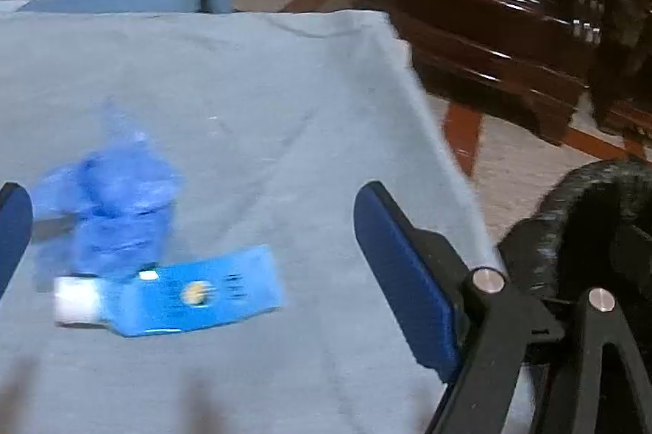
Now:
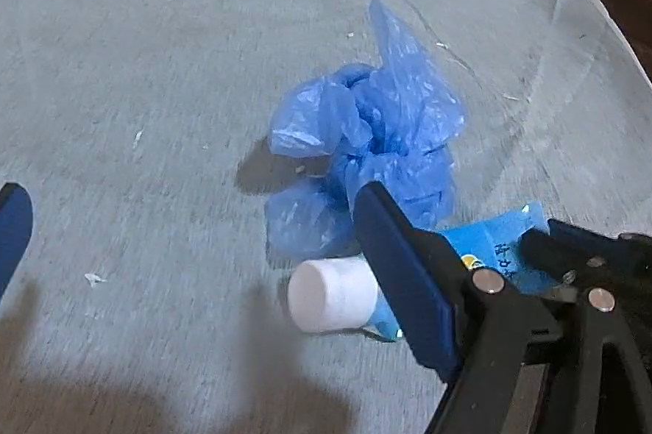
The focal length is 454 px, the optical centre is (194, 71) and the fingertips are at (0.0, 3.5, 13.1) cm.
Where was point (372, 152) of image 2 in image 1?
[95, 215]
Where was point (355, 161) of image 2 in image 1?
[85, 221]
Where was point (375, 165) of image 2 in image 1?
[90, 225]
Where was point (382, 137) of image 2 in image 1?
[100, 205]
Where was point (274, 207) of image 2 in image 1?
[42, 252]
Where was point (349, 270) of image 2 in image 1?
[75, 283]
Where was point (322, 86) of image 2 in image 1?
[61, 171]
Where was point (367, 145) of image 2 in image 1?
[91, 211]
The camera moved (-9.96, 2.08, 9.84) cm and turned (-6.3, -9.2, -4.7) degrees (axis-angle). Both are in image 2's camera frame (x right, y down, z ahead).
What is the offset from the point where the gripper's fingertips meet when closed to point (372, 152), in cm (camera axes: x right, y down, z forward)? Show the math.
Match in image 1: (95, 215)
Lens distortion: too large to triangulate
Depth by eye ≈ 18.1 cm
Right of the camera ≈ 7.6 cm
Down from the camera ≈ 3.5 cm
Offset = (right, down, depth) - fingertips = (7.6, 3.5, 18.1) - (0.0, 3.5, 13.1) = (7.6, 0.0, 5.0) cm
Would closing now pinch that exact spot? no
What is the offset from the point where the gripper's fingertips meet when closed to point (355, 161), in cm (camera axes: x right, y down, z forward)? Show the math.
Match in image 1: (85, 221)
Lens distortion: too large to triangulate
Depth by eye ≈ 17.8 cm
Right of the camera ≈ 6.7 cm
Down from the camera ≈ 3.8 cm
Offset = (right, down, depth) - fingertips = (6.7, 3.8, 17.8) - (0.0, 3.5, 13.1) = (6.7, 0.3, 4.7) cm
Would closing now pinch that exact spot? no
